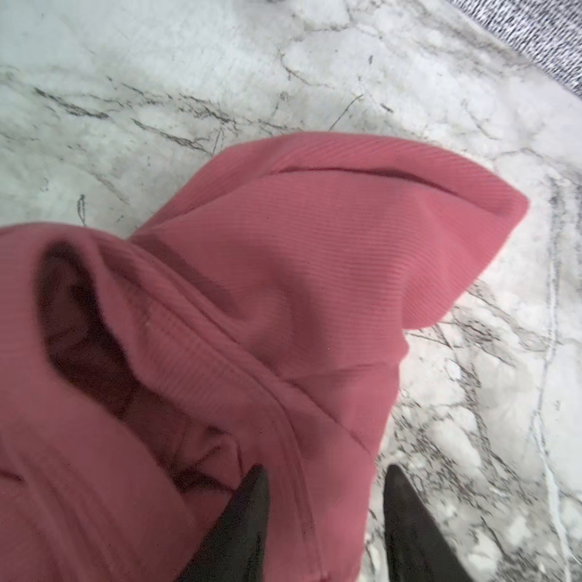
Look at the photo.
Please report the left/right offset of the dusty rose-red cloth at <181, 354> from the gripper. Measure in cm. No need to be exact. 4 centimeters left, more or less.
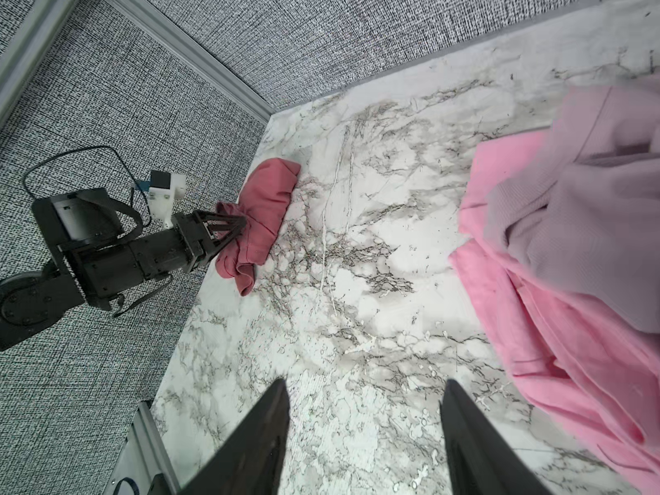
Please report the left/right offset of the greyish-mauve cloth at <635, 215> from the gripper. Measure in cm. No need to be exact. 14 centimeters right, more or less.
